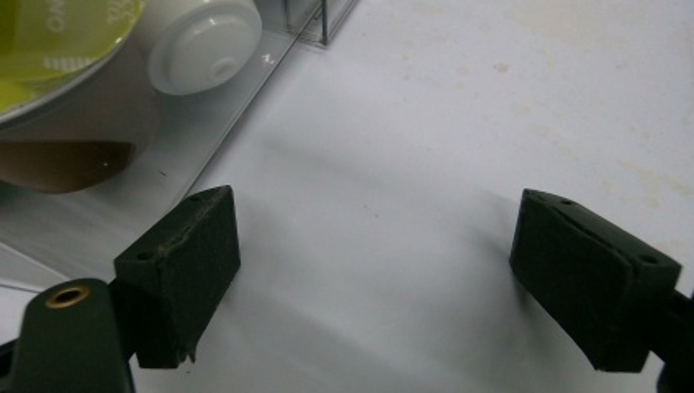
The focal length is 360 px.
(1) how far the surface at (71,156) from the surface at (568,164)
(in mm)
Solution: 141 millimeters
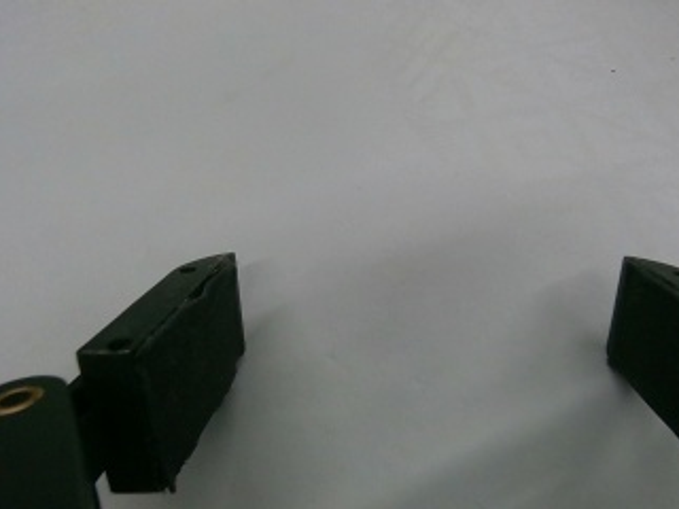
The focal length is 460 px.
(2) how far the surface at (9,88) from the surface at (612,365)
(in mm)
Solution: 195 millimeters
